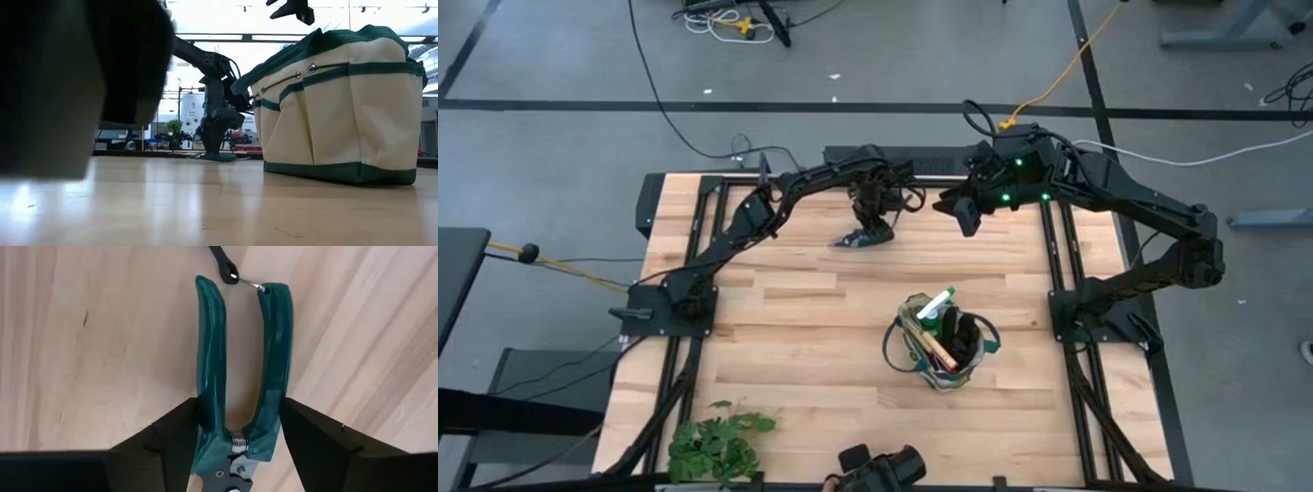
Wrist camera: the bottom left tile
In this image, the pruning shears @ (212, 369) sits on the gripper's left.
